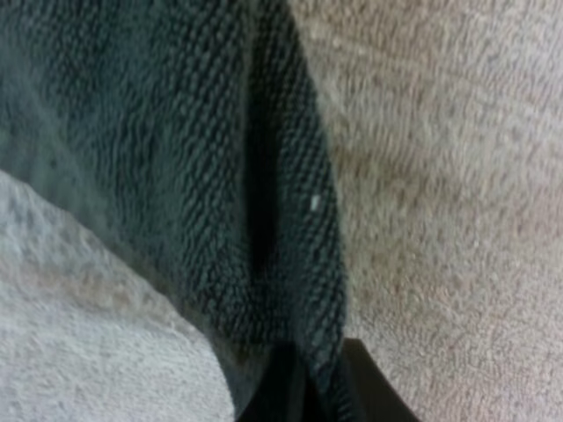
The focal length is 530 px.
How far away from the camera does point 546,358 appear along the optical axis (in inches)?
8.21

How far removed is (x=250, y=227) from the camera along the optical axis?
0.129 metres

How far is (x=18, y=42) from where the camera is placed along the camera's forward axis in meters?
0.129

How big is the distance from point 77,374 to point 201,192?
0.299 feet

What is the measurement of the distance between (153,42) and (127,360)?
10.6 centimetres

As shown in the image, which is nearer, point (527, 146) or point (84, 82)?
point (84, 82)

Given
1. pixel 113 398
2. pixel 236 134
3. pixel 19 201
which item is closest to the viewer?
pixel 236 134

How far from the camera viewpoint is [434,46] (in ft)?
0.519

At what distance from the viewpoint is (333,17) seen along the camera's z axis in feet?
0.493

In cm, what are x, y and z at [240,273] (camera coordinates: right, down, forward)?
(-1.2, 1.3, 13.2)

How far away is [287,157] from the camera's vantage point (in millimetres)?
118

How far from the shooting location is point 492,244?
0.186m

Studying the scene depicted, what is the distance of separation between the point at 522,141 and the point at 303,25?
0.266ft

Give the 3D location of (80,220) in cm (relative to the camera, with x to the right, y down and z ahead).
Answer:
(-5.8, 0.0, 15.1)

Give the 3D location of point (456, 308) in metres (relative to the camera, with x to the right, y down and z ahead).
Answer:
(0.060, 0.032, 0.193)

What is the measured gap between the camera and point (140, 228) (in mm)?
142

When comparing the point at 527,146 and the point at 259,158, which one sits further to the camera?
the point at 527,146

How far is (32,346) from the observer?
169mm

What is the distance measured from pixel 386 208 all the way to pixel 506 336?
0.073 m

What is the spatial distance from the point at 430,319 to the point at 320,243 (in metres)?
0.096

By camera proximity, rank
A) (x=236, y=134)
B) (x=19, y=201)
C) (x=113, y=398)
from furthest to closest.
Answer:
(x=113, y=398)
(x=19, y=201)
(x=236, y=134)

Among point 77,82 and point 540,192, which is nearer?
point 77,82

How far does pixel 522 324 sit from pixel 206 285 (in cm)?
12.8
